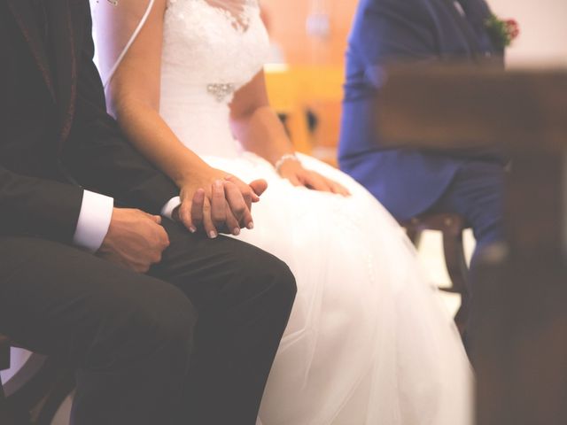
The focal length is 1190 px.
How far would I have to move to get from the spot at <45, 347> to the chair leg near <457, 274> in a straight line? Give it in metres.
1.33m.

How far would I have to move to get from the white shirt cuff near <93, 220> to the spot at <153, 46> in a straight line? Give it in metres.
0.48m.

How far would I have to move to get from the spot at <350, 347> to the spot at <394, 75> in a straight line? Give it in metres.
0.98m.

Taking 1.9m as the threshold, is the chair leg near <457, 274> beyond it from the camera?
Yep.

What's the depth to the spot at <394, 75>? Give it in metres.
1.37m.

